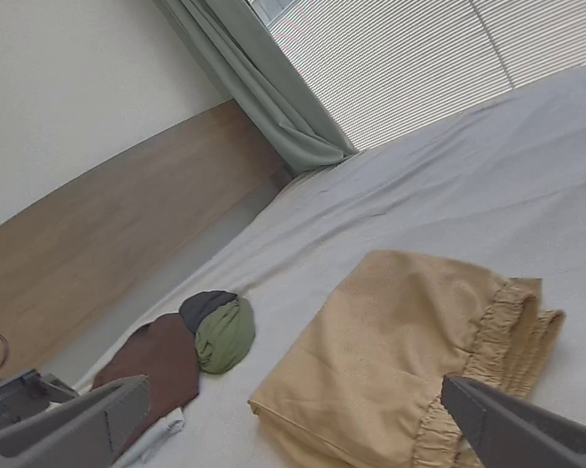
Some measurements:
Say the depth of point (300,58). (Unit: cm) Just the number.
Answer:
120.6
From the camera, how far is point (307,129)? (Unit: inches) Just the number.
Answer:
49.9
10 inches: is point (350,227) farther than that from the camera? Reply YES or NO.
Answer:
YES
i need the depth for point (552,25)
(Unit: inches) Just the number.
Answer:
27.9
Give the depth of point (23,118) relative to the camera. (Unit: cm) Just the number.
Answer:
81.9
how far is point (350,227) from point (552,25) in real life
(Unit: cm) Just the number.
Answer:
96.8
